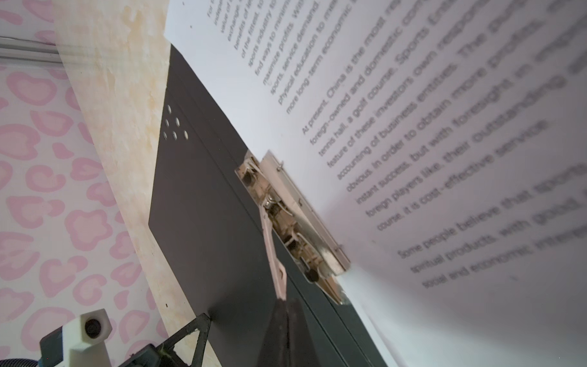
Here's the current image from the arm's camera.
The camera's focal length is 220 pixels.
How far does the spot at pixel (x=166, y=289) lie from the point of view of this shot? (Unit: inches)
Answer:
About 14.4 in.
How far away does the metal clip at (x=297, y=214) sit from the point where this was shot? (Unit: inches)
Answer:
About 4.4 in.
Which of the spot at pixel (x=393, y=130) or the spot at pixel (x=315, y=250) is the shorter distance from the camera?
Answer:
The spot at pixel (x=393, y=130).
